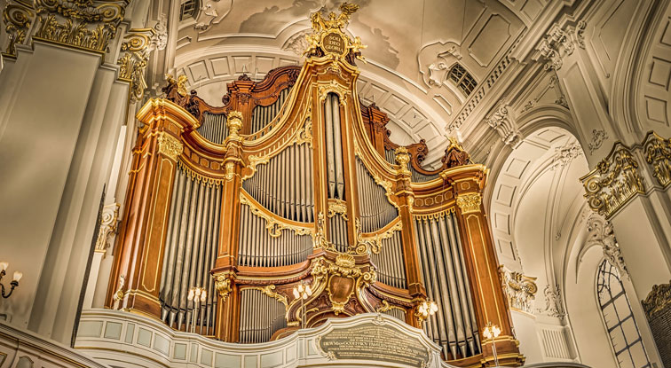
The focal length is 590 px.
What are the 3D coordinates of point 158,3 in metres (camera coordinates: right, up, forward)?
(-3.45, 3.53, 11.58)

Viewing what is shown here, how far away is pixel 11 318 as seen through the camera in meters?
4.98

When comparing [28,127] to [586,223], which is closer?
[28,127]

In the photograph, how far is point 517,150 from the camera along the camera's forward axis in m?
14.0

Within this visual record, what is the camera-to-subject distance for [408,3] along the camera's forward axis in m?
14.4

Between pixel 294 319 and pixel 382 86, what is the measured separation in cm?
867

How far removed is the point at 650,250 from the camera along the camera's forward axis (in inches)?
365

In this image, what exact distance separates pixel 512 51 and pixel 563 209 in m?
5.11

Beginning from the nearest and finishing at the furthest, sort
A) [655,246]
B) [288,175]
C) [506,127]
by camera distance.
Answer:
[655,246] < [288,175] < [506,127]

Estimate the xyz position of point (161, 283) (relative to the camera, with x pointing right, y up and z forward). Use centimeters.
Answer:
(-269, -154, 920)

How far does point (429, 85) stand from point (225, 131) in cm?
592

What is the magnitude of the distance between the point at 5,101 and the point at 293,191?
5.86m

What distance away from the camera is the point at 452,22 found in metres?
14.4

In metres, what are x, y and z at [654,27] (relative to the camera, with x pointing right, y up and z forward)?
(5.49, 2.69, 10.23)

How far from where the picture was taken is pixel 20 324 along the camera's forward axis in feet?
16.4

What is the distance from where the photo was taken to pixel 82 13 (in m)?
7.19

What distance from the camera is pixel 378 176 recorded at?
496 inches

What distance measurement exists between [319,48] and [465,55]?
12.6 ft

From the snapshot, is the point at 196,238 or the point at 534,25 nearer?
the point at 196,238

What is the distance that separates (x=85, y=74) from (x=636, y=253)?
333 inches

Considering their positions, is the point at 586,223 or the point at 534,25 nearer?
the point at 534,25

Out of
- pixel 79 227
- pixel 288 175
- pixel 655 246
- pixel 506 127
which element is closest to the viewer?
pixel 79 227

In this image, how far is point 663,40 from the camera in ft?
33.5
